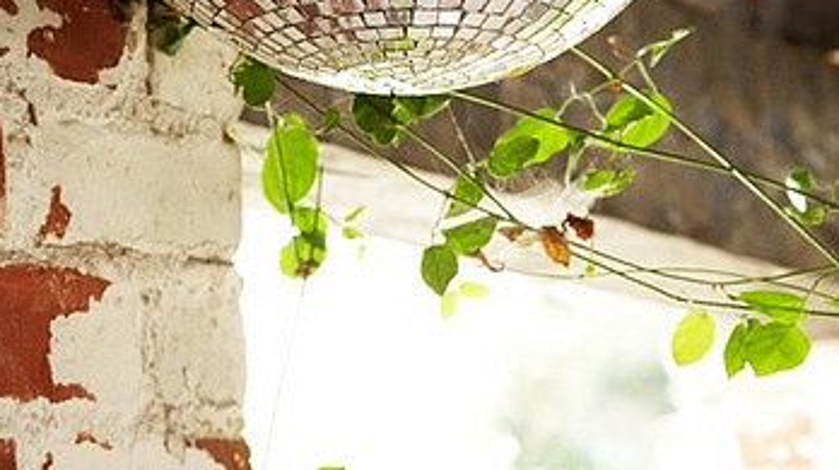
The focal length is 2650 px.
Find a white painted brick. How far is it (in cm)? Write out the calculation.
Pixel: (131, 186)
Opposite edges: (10, 172), (239, 203)
Size in the image = sqrt((239 - 10)^2 + (203 - 172)^2) = 231 px
Actual size ≈ 12.1 cm
Depth = focal length * actual size / size in the image = 2650 * 12.1 / 231 = 138.8 cm
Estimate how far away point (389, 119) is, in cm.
143.0
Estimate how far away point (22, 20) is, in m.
1.338
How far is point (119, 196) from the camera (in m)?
1.371
